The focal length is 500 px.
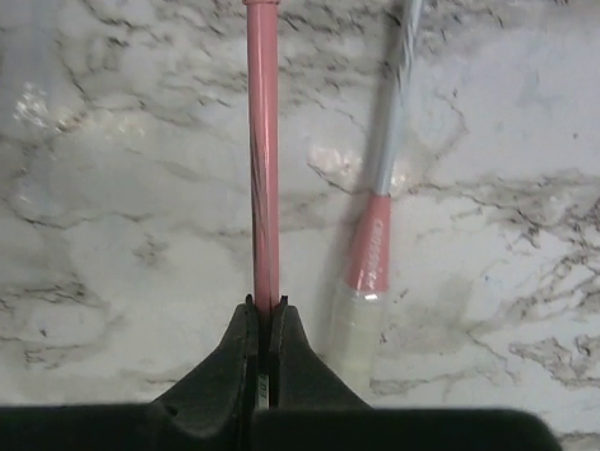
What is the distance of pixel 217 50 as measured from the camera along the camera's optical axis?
0.628 ft

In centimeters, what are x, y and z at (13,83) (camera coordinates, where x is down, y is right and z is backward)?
(-5.3, -10.7, -18.6)

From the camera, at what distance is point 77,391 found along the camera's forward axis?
0.258m

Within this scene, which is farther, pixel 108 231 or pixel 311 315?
pixel 311 315

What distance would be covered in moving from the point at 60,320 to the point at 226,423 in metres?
0.202

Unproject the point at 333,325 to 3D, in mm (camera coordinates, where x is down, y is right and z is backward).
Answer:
(50, 16, -248)

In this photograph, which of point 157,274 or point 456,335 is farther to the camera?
point 456,335

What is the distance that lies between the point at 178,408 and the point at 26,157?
163mm

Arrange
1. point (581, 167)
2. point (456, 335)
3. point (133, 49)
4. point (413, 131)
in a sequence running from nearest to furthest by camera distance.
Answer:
point (133, 49) → point (413, 131) → point (581, 167) → point (456, 335)

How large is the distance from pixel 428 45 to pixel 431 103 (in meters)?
0.024

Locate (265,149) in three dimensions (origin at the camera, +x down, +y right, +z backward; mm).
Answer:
(-18, -8, -120)

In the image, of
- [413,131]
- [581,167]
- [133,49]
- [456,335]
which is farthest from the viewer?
[456,335]

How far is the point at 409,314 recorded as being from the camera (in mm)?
265

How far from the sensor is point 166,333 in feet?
0.816

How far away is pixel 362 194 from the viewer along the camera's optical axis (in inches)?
8.98

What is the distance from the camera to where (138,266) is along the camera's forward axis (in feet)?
0.751

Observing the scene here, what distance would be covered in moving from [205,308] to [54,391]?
3.78 inches

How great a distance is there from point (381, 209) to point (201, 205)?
0.078m

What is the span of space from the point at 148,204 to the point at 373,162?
100 mm

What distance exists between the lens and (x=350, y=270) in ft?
0.750

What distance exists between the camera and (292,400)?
0.079m

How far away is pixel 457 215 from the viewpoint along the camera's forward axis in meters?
0.241

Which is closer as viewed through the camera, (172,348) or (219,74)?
(219,74)
